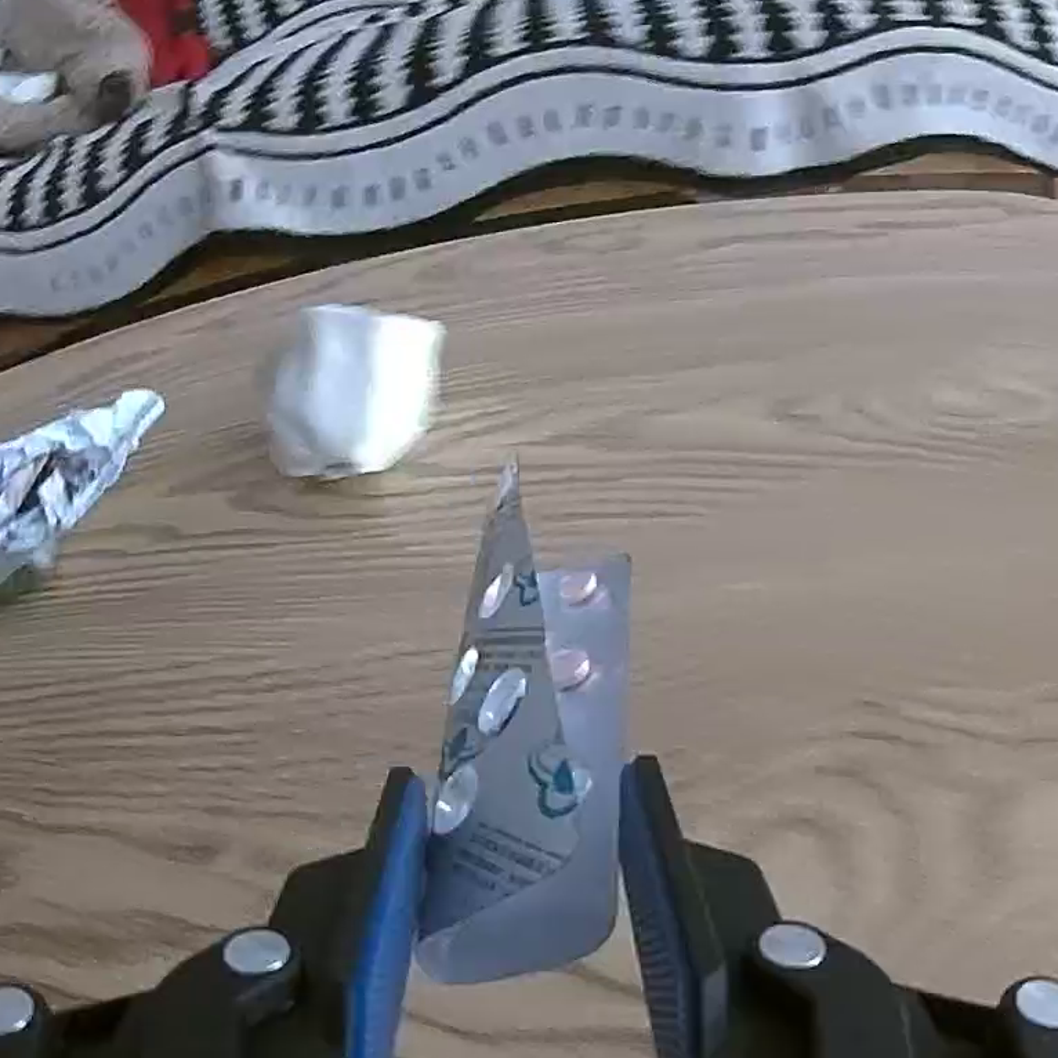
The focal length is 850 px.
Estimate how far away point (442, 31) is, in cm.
83.1
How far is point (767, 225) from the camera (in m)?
0.416
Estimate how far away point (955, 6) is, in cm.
69.1
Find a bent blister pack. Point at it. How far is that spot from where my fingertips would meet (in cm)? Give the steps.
Where the fingertips would meet: pixel (528, 817), depth ≈ 12.9 cm
Bent blister pack: pixel (528, 757), depth ≈ 11.6 cm
Ahead = object depth − fingertip depth = 11.6 − 12.9 = -1.3 cm
Right of the fingertips ≈ 0.0 cm
Down from the fingertips ≈ -1.2 cm
Distance = √(ahead² + right² + down²) = √((-1.3)² + 0.0² + (-1.2)²) = 1.8 cm
